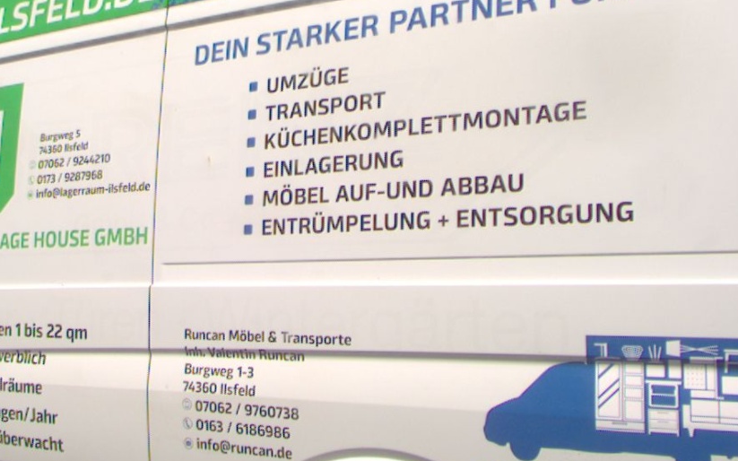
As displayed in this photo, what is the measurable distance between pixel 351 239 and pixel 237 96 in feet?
1.83

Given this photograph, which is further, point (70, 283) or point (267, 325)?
point (70, 283)

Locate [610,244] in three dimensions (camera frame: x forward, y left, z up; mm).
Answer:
(2117, -537, -32)

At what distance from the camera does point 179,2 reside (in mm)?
2671

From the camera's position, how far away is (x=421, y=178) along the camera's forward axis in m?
2.30

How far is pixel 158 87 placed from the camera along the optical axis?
2674 millimetres

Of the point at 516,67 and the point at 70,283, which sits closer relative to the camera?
the point at 516,67

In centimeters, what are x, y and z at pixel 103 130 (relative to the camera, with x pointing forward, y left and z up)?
(273, 85, 31)

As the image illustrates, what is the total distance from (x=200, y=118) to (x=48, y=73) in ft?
2.19

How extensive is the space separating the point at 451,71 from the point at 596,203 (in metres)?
0.48

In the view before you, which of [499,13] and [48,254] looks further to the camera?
[48,254]

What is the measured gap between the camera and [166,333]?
2.49 m

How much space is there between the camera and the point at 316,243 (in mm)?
2394

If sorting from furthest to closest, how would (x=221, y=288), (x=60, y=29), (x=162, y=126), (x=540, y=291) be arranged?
(x=60, y=29) → (x=162, y=126) → (x=221, y=288) → (x=540, y=291)

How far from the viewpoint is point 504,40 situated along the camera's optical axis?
228 centimetres

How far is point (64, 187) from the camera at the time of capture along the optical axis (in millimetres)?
2709

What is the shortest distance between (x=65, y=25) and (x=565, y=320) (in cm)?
185

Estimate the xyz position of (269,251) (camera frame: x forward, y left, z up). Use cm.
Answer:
(245, 28, -6)

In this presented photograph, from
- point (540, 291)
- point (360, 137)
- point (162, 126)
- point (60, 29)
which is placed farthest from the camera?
point (60, 29)

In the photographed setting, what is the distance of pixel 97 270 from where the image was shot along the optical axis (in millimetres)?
2660

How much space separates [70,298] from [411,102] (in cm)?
122

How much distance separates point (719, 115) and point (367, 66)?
0.85 metres

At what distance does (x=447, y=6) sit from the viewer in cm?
235
